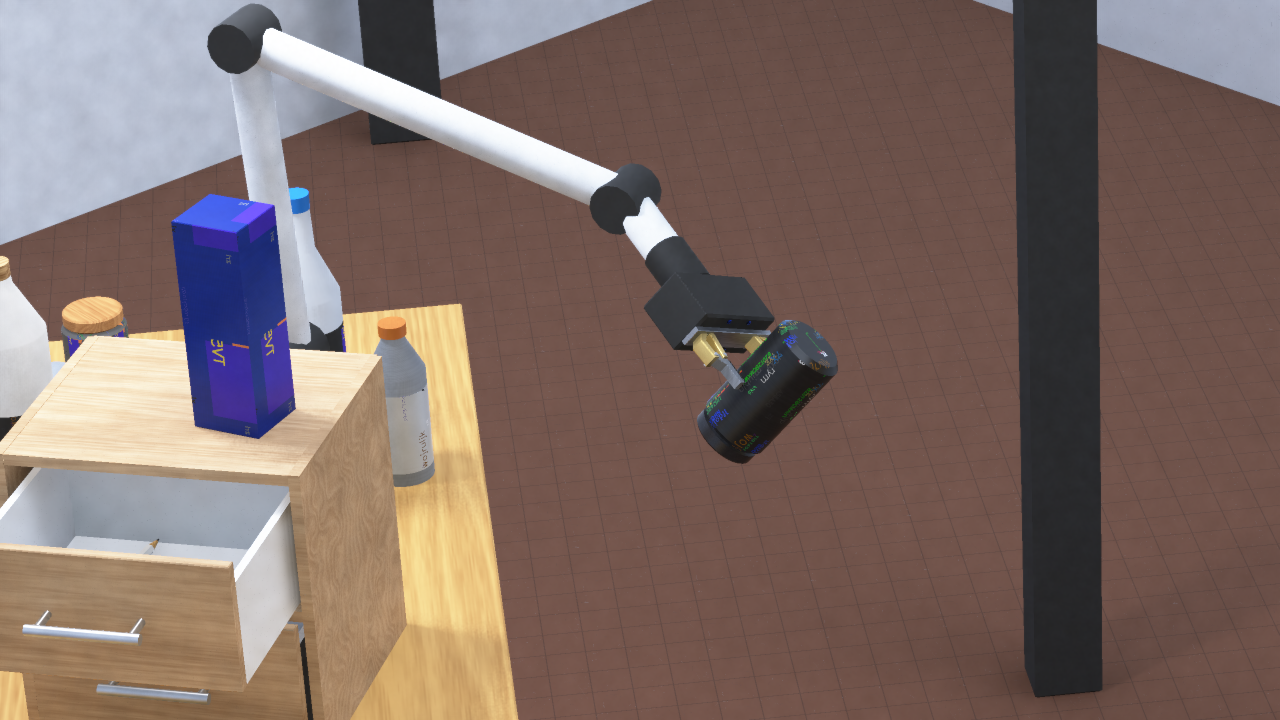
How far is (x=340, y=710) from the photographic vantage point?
4005 mm

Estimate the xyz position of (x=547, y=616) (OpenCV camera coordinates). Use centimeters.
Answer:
(-13.1, 36.4, 594.6)

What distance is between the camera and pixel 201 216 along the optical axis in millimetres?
3856

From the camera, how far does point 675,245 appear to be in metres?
4.151

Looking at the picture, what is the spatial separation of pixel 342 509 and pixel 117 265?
3.190m

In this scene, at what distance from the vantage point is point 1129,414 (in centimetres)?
639.8

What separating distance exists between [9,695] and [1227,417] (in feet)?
8.954

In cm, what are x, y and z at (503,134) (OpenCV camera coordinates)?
(-13.6, -22.5, 417.9)

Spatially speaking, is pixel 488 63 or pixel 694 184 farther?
pixel 488 63

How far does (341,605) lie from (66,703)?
0.283 m

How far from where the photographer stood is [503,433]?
6.458 m

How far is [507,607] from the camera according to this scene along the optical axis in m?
5.976

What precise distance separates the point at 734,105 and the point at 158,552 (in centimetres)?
364.5

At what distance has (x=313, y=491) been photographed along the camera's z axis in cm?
388.6

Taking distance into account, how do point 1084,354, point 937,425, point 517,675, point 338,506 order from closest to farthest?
point 338,506
point 1084,354
point 517,675
point 937,425

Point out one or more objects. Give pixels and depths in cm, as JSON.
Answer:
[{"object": "box", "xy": [234, 315], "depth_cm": 386.4}, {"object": "jar", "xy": [768, 391], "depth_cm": 405.7}]

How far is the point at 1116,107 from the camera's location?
293.35 inches

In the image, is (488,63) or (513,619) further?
(488,63)
